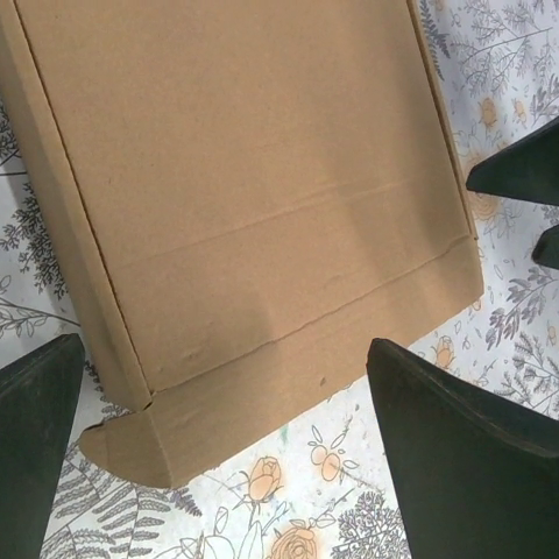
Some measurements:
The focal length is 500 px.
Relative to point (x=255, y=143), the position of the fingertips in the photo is lower.
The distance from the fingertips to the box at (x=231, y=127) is 8.0 cm.
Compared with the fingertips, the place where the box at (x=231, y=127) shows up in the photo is higher.
